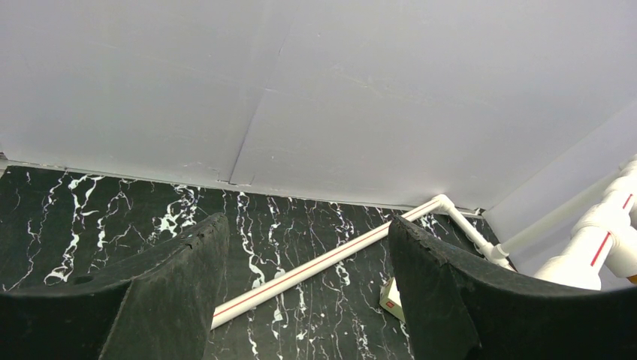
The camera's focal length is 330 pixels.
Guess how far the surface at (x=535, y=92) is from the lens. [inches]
The camera is 25.7 inches from the surface at (x=535, y=92).

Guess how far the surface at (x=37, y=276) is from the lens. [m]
Roughly 0.425 meters from the viewpoint.

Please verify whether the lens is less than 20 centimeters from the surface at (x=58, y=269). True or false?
False.

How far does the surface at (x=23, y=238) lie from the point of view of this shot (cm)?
44.8 centimeters.

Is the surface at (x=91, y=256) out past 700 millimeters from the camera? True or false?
False.

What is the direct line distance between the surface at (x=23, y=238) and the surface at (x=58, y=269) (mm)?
~70 millimeters

